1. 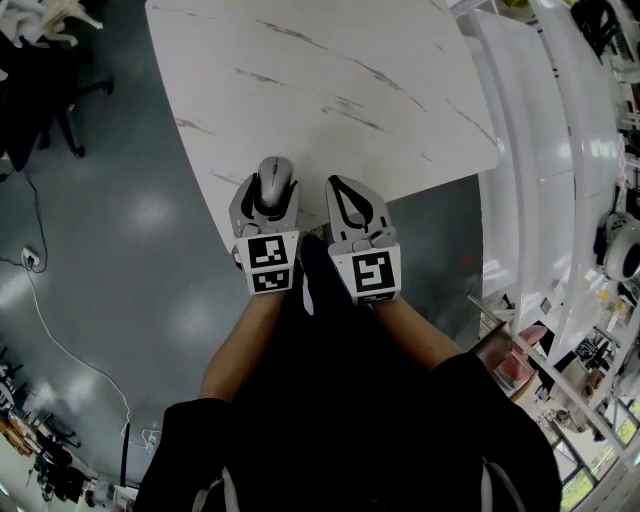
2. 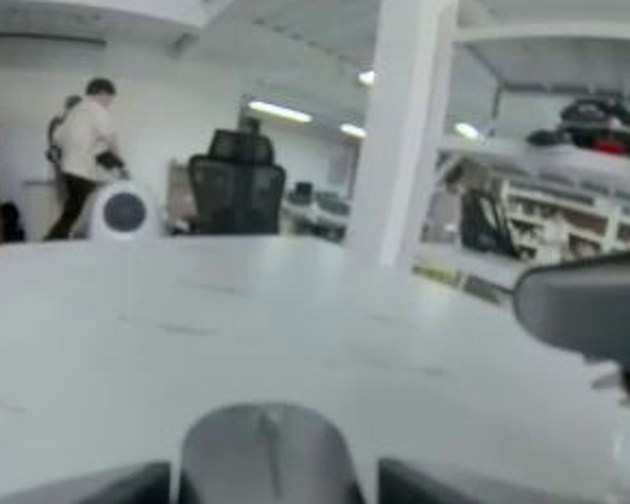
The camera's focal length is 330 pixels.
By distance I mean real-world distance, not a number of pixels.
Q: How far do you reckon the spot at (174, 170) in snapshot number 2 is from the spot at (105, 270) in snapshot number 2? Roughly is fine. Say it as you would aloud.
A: four hundred ten centimetres
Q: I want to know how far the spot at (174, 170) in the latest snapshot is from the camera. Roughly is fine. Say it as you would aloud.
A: four hundred three centimetres
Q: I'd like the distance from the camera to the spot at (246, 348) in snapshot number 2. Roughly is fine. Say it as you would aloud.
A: twenty-six centimetres
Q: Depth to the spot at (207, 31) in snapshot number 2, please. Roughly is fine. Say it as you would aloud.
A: two hundred ninety centimetres
